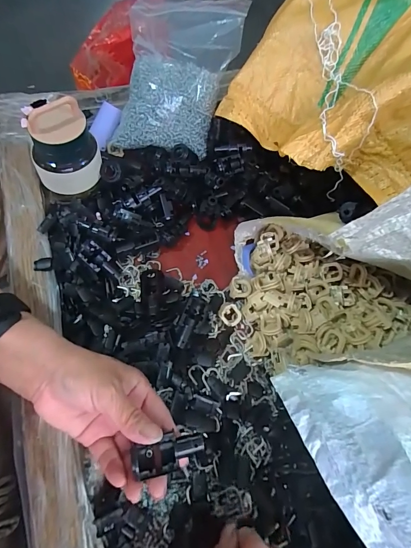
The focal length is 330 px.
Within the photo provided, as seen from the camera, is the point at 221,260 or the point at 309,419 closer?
the point at 309,419

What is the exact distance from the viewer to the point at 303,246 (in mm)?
408

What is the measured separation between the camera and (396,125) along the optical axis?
339 mm

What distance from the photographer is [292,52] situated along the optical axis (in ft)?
1.209

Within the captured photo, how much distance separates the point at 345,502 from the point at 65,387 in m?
0.216

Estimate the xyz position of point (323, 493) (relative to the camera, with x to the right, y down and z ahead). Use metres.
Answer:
(0.099, 0.181, 0.329)

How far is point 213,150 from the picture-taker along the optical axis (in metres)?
0.442

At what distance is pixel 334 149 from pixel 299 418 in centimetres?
25.0

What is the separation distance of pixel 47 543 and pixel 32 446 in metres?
0.069

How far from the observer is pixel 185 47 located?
0.395 metres

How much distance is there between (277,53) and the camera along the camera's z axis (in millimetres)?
370

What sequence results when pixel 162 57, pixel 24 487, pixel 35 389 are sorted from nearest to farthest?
pixel 35 389, pixel 24 487, pixel 162 57

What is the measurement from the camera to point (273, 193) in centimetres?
42.9

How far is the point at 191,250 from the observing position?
0.421 metres

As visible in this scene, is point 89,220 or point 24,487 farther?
point 89,220

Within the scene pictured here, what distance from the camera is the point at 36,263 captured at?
0.368 m

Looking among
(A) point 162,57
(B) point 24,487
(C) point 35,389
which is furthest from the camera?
(A) point 162,57

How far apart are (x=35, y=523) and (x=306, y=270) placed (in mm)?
337

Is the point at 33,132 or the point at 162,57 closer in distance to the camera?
the point at 33,132

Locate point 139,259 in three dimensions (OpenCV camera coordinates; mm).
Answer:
(-82, -22, 404)

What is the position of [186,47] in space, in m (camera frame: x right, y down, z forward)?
(-0.026, -0.302, 0.395)

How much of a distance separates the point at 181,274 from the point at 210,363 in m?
0.107

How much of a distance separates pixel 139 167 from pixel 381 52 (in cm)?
32.2
